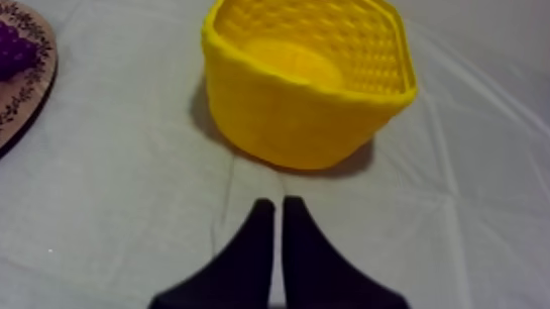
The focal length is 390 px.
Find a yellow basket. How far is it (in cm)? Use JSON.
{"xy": [314, 101], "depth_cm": 27.2}
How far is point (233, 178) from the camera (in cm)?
32.3
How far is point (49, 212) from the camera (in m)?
0.247
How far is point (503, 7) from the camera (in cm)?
62.8
